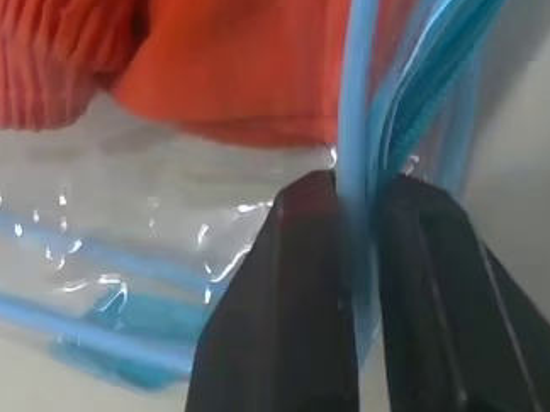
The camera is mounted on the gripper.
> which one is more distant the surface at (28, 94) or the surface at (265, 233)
the surface at (28, 94)
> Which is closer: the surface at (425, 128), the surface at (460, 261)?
the surface at (460, 261)
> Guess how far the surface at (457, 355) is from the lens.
roughly 6.2 cm
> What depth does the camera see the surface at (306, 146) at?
roughly 12.0 cm
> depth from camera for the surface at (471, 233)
roughly 7.6 cm
